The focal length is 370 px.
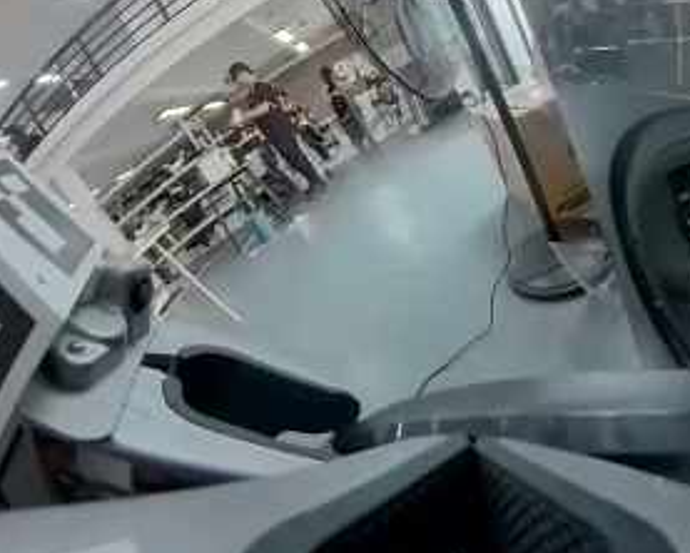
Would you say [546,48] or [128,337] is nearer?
[128,337]

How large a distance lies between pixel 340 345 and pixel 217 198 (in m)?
3.210

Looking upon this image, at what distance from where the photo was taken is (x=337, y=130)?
4787mm

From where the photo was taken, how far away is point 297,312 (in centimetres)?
215.2

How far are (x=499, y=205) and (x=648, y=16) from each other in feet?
5.358

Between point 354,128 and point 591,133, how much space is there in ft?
15.029

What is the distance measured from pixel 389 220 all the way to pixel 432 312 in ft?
3.652

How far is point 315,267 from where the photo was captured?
8.285ft

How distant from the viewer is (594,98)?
0.305 metres

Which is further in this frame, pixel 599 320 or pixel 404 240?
pixel 404 240

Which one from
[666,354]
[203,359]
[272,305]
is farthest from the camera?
[272,305]

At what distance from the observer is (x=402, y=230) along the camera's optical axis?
7.098 feet

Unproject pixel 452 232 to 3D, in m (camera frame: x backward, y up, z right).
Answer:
(-1.791, 0.216, 0.518)

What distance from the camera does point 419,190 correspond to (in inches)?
98.96

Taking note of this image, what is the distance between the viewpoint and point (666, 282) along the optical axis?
396mm

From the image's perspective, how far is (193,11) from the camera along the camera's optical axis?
4231 millimetres

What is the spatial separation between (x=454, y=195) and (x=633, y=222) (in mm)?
1796

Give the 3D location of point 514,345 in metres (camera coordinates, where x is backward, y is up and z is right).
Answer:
(-1.031, -0.213, 0.493)

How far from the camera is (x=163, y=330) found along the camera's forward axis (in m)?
0.192

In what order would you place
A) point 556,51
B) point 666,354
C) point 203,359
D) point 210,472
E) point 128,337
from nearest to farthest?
point 210,472 < point 128,337 < point 203,359 < point 556,51 < point 666,354

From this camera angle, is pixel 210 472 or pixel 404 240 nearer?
pixel 210 472

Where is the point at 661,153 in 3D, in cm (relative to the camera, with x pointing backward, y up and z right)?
(-25.0, 11.6, 28.1)

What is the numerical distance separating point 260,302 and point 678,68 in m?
2.605
